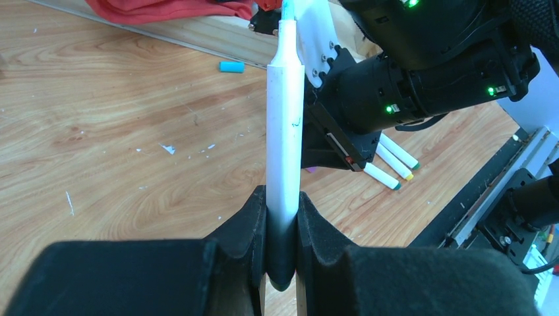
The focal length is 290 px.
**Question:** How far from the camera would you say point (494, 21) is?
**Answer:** 13.4cm.

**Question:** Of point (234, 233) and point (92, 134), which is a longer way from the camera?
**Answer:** Point (92, 134).

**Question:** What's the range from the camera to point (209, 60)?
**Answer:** 35.9cm.

